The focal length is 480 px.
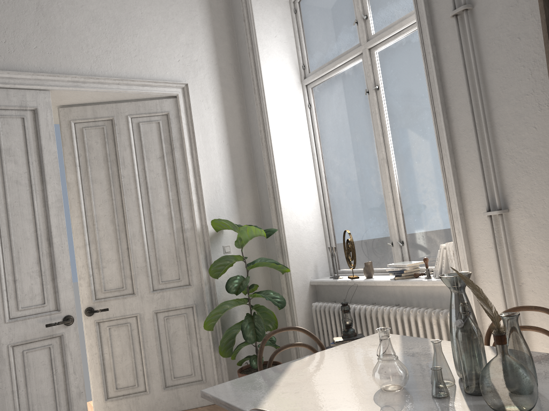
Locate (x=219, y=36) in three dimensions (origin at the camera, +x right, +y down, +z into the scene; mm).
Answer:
(-550, -1722, 4712)

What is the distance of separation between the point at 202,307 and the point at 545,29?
329cm

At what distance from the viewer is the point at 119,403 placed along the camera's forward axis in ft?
13.4

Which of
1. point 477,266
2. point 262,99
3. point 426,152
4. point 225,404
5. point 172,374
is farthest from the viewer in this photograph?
point 262,99

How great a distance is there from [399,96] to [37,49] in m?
2.90

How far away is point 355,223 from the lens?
4342 millimetres

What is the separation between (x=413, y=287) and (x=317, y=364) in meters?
1.58

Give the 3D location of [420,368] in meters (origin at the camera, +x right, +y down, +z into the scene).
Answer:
(0.59, 0.65, 1.93)

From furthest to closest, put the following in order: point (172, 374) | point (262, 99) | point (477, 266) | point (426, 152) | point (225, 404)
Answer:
point (262, 99)
point (172, 374)
point (426, 152)
point (477, 266)
point (225, 404)

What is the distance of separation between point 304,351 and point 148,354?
140cm

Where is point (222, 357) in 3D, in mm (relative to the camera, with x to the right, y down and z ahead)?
(-469, 1331, 4264)

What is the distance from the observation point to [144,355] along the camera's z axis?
415cm

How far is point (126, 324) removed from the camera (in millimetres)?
4164

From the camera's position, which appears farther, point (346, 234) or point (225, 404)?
point (346, 234)

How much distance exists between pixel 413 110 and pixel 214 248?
6.92 ft

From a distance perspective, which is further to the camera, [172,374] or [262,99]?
[262,99]

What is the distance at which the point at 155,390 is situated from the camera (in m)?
4.15

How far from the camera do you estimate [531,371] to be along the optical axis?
140cm

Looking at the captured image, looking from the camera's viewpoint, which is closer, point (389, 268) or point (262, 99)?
point (389, 268)

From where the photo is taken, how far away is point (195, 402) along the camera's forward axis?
4.20 meters

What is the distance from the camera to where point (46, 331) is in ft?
11.7

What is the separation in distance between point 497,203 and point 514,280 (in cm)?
43

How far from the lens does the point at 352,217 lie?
4363 mm
